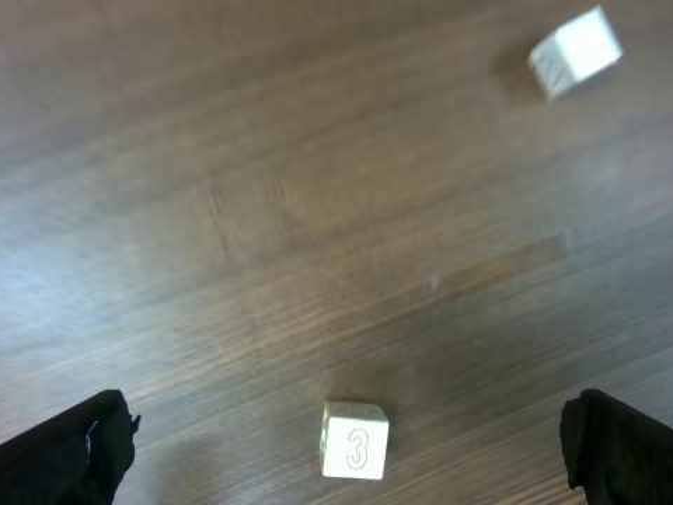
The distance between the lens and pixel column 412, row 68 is 26.4 centimeters.
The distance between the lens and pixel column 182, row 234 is 25.1 centimeters.
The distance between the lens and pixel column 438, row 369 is 26.0 centimeters.
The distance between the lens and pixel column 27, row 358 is 24.1 centimeters.
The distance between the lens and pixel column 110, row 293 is 24.6 centimeters.
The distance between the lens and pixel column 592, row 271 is 27.1 centimeters.
